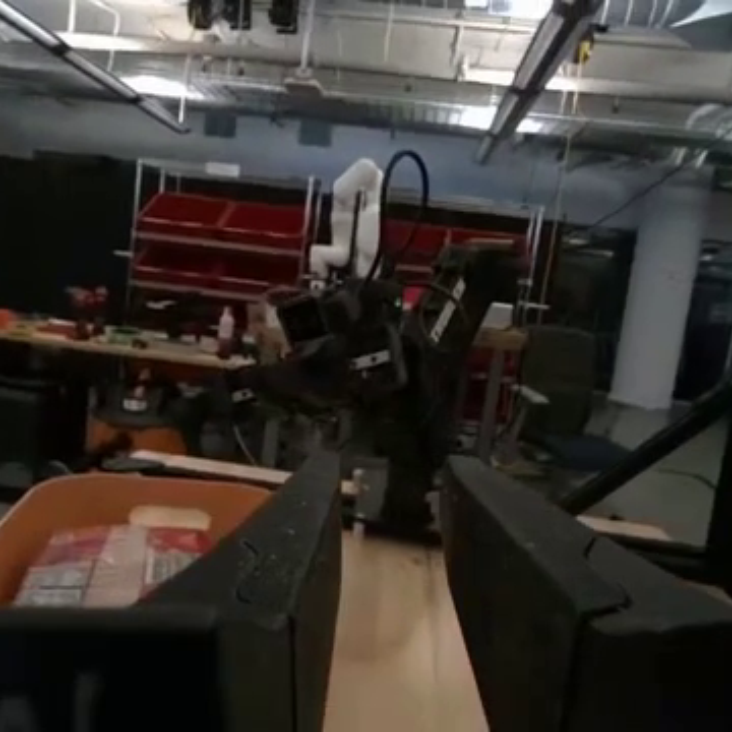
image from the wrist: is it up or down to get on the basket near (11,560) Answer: Move down in the image.
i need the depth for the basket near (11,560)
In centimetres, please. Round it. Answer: About 40 cm.
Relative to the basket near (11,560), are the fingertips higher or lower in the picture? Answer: The fingertips are higher in the picture.
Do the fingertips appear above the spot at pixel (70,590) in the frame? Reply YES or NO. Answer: YES.
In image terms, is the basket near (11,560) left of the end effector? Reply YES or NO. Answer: YES
